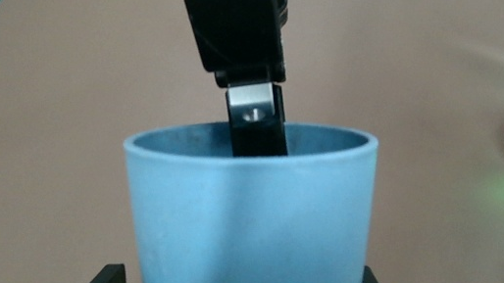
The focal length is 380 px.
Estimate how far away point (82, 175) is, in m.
0.576
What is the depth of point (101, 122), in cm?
60.7
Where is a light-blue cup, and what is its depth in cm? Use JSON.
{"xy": [252, 243], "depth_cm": 10.1}
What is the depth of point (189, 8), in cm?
13.8
